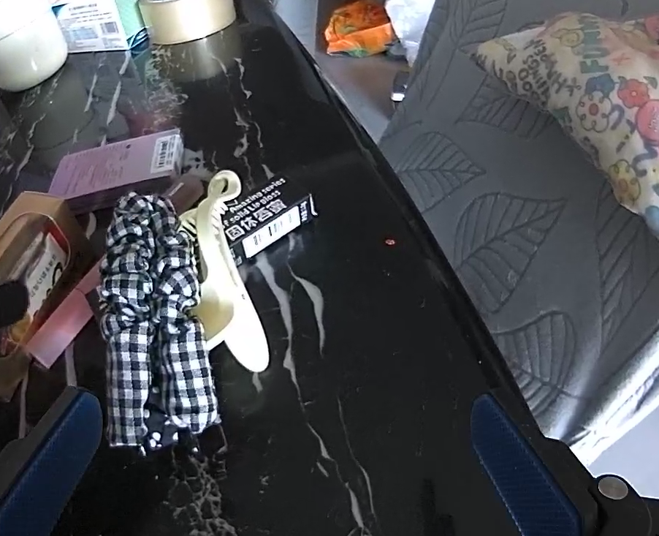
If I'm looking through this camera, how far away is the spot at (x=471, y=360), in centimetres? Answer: 17.9
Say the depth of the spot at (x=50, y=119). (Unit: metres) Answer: 0.341
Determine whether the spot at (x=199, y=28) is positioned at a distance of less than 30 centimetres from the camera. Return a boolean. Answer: False
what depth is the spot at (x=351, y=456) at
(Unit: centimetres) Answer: 15.7
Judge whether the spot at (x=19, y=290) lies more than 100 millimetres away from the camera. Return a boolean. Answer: True
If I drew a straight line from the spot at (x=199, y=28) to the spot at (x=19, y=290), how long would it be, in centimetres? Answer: 35.7
